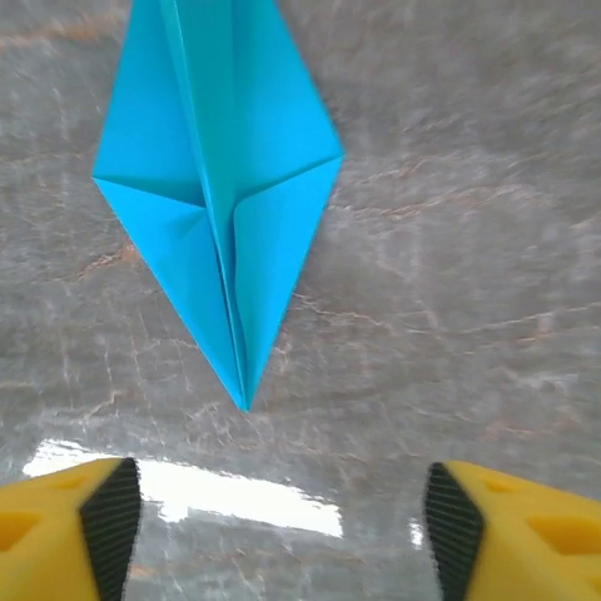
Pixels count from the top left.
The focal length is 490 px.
From the fingertips, the distance to the blue paper plane at [219, 159] comes to fifteen centimetres.
